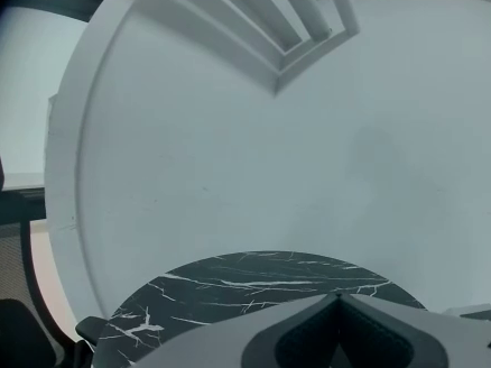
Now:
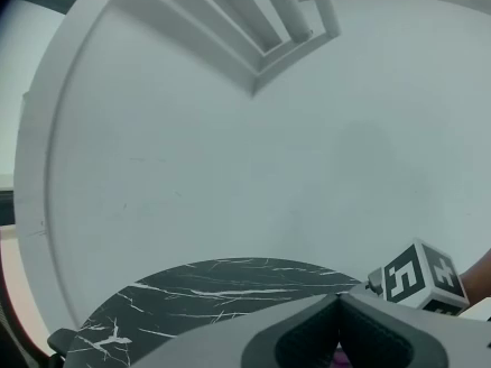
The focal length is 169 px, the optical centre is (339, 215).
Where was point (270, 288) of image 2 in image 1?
[297, 280]
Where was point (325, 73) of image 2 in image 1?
[346, 71]
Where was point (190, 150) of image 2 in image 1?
[216, 149]
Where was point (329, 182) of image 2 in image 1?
[351, 178]
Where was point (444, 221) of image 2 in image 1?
[466, 218]
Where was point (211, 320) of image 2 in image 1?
[241, 308]
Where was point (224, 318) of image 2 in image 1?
[255, 307]
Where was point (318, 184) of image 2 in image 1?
[341, 181]
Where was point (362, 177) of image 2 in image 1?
[385, 174]
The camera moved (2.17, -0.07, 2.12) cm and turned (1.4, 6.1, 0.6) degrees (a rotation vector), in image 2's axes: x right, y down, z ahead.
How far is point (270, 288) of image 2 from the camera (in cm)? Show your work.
Match in image 1: (297, 280)
Lens distortion: too large to triangulate
Depth ≈ 47.6 cm
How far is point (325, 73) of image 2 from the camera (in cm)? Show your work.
Match in image 1: (346, 71)
Lens distortion: too large to triangulate
Depth ≈ 73.5 cm
